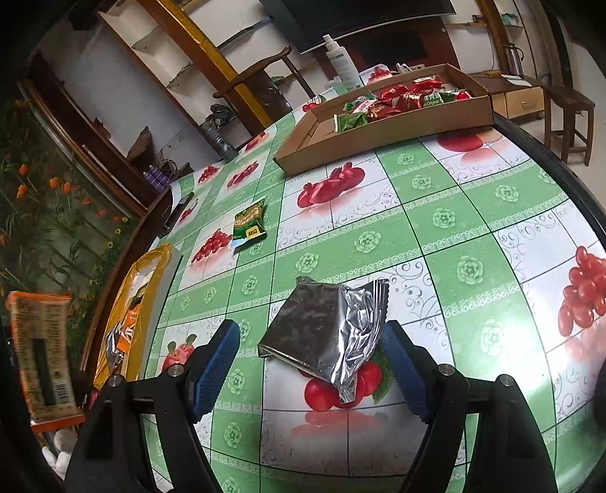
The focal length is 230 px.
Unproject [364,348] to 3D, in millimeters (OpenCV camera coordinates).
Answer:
(31, 49, 121)

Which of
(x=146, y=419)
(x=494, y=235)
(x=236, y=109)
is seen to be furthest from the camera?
(x=236, y=109)

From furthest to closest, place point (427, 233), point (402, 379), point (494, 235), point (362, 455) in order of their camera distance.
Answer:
point (427, 233) → point (494, 235) → point (362, 455) → point (402, 379)

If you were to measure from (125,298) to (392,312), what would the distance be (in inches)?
20.90

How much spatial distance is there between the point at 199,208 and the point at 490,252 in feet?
1.797

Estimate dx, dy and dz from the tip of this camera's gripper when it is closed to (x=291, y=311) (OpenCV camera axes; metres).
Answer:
(-0.013, -0.003, 0.026)

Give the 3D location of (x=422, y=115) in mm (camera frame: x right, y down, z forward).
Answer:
(125, -161, 199)

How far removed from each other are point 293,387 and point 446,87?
1.442ft

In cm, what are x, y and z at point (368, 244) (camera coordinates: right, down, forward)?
(4.9, -1.3, 18.9)

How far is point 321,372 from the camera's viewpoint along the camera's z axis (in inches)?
4.68

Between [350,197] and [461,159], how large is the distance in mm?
128

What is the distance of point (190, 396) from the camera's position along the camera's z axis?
0.060 meters

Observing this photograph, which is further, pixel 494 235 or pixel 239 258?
pixel 239 258

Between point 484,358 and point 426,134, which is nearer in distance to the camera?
point 484,358

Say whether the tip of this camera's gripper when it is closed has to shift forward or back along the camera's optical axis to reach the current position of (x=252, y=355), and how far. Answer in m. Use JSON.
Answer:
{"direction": "forward", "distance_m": 0.053}

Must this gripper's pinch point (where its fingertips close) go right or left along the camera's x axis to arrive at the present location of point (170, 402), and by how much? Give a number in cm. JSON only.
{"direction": "left", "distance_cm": 4.4}

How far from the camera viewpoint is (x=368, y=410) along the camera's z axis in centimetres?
11.5

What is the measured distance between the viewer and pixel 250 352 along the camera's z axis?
186mm

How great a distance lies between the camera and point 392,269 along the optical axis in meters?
0.163

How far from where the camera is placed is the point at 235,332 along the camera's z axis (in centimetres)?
10.1

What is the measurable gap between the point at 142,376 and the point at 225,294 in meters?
0.194

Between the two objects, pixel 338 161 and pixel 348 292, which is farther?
pixel 338 161

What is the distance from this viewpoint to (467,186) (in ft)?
0.537

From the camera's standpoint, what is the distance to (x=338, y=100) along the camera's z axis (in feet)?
1.241

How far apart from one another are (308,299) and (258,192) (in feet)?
0.862

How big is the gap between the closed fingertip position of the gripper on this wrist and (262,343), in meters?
0.047

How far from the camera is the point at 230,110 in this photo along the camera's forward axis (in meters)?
1.308
